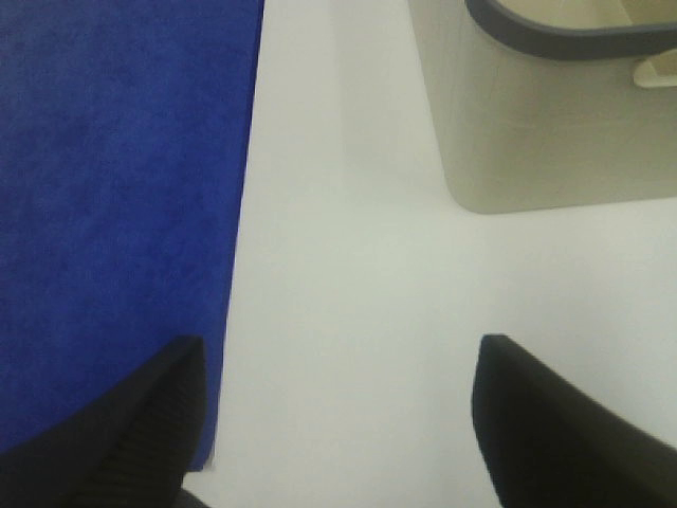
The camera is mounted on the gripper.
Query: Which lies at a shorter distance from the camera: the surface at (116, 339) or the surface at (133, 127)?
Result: surface at (116, 339)
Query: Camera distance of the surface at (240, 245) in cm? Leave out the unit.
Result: 44.5
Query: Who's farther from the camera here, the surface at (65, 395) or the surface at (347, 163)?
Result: surface at (347, 163)
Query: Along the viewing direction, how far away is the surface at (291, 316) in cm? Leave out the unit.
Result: 41.6
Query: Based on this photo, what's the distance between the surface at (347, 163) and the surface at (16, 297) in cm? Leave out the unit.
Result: 29.4
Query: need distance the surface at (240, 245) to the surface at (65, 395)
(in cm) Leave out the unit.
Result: 17.1
